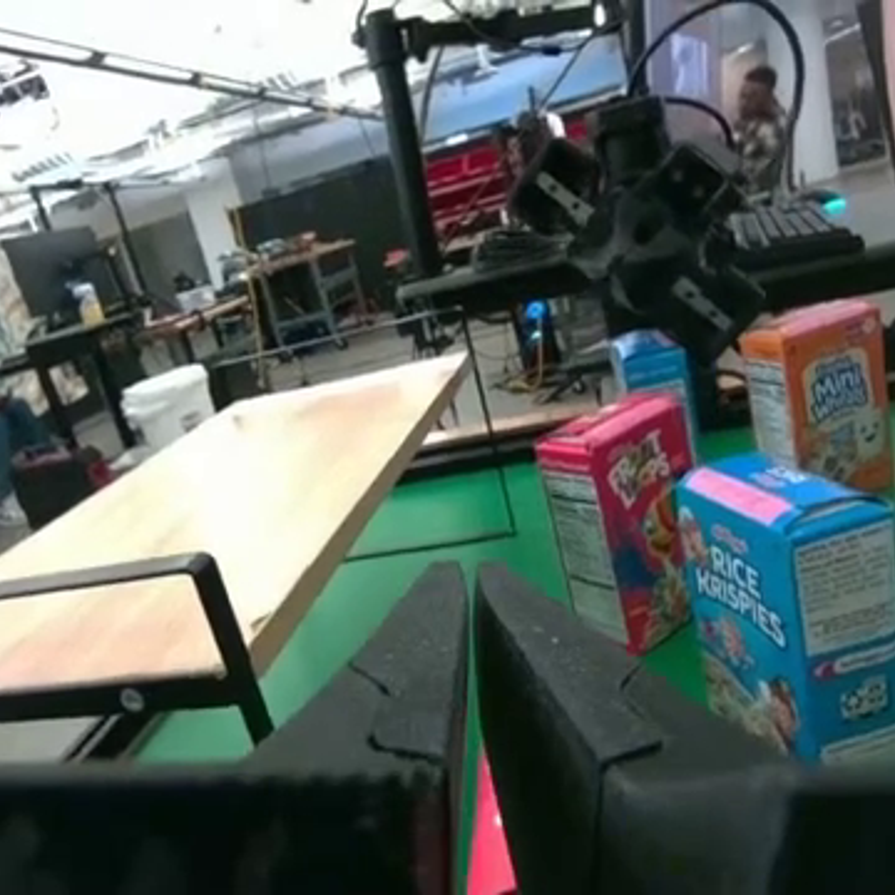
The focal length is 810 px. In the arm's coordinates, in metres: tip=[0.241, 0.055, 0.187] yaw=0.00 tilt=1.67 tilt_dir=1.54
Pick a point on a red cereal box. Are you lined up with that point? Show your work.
Red cereal box: at (617, 458)
Spot straight below the gripper: below the picture
Offset right in the picture ≈ 0.083 m
Offset up in the picture ≈ 0.293 m
Picture right, in the arm's axes = (cos(yaw), sin(yaw)) = (cos(0.00), sin(0.00)) = (1.000, 0.000)
Picture up, in the arm's axes = (-sin(yaw), cos(yaw)) = (0.000, 1.000)
Move = offset right × picture right + offset up × picture up = 0.083 × (1.000, 0.000) + 0.293 × (0.000, 1.000) = (0.083, 0.293) m
New position = tip + move = (0.241, 0.055) + (0.083, 0.293) = (0.324, 0.348) m
Distance to move = √(0.083² + 0.293²) = 0.305 m
Lined up (within 0.02 m)? 0.305 ≥ 0.02, so no
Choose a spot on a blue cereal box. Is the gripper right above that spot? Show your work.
Blue cereal box: at (789, 535)
Spot straight below the gripper: below the picture
Offset right in the picture ≈ 0.106 m
Offset up in the picture ≈ 0.155 m
Picture right, in the arm's axes = (cos(yaw), sin(yaw)) = (cos(0.00), sin(0.00)) = (1.000, 0.000)
Picture up, in the arm's axes = (-sin(yaw), cos(yaw)) = (0.000, 1.000)
Move = offset right × picture right + offset up × picture up = 0.106 × (1.000, 0.000) + 0.155 × (0.000, 1.000) = (0.106, 0.155) m
New position = tip + move = (0.241, 0.055) + (0.106, 0.155) = (0.347, 0.210) m
Distance to move = √(0.106² + 0.155²) = 0.188 m
Lined up (within 0.02 m)? 0.188 ≥ 0.02, so no
